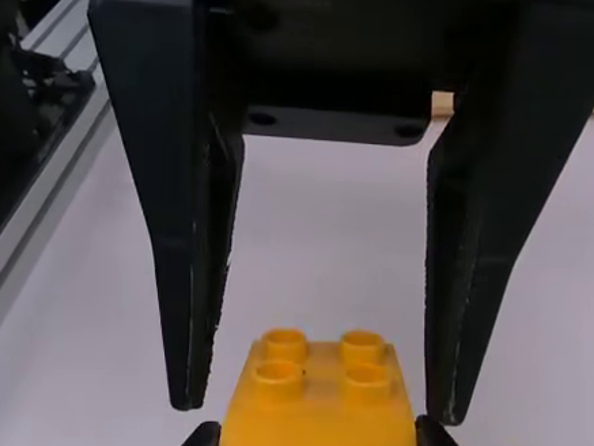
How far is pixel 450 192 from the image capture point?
0.13m

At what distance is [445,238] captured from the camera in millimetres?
121

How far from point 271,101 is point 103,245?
294 millimetres

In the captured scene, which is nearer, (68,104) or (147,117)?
(147,117)

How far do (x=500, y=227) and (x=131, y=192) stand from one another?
1.239ft

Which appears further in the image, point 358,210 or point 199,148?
point 358,210

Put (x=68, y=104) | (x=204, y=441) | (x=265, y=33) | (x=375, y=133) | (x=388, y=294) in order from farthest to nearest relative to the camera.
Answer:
(x=68, y=104), (x=388, y=294), (x=375, y=133), (x=265, y=33), (x=204, y=441)

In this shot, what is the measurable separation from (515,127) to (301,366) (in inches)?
2.26

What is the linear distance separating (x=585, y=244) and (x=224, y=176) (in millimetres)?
297

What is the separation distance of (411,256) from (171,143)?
0.917ft

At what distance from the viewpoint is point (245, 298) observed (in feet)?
1.13

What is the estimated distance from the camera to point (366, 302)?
1.092ft

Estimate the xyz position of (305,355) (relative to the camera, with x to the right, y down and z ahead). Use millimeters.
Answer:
(2, 26, 105)

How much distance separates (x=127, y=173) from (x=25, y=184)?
0.09 meters

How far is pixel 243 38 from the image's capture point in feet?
0.37

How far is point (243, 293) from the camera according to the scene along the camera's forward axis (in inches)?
13.74

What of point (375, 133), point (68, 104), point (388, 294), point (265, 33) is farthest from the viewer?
point (68, 104)

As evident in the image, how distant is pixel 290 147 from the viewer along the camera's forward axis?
1.483 feet

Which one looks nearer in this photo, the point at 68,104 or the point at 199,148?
the point at 199,148

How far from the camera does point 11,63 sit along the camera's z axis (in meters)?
0.37

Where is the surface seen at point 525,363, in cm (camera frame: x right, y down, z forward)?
(12.9, 7.9, 29.1)

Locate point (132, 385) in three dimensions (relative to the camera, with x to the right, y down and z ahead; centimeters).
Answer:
(-9.6, 9.5, 30.9)

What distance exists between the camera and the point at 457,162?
12.1 centimetres
